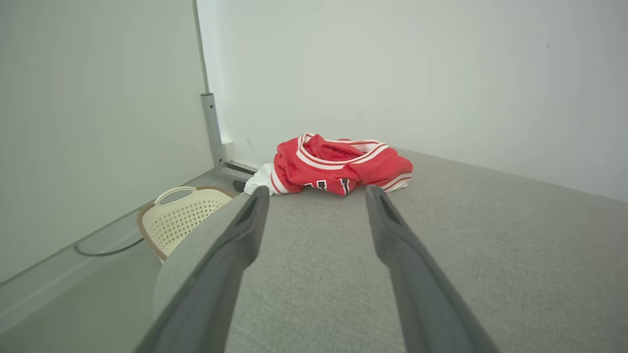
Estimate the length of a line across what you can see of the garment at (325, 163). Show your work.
Physical size ≈ 20.7 cm
Endpoints: (272, 163), (411, 165)
Size in pixels = √((411 - 272)² + (165 - 163)²) = 139 px
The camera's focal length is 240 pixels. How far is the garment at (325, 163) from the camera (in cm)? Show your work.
Depth = focal length × physical size / size in pixels = 240 × 20.7 / 139 = 35.7 cm
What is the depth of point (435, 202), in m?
0.34
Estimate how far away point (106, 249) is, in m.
0.67
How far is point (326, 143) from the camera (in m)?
0.36
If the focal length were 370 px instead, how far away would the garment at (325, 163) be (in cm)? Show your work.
Depth = focal length × physical size / size in pixels = 370 × 20.7 / 139 = 55.1 cm
